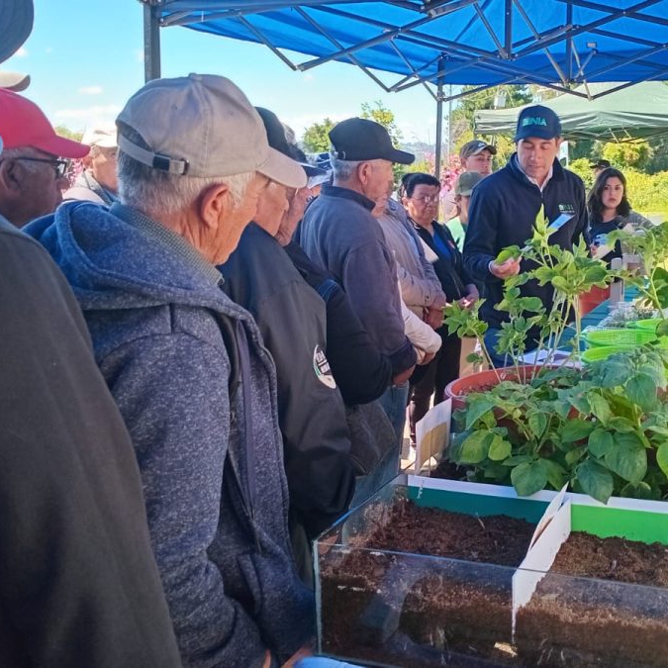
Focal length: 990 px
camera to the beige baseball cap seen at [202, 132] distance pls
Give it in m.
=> approximately 1.30 metres
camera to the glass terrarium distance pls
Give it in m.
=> approximately 1.17 metres
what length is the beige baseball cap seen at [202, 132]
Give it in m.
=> approximately 0.25 metres
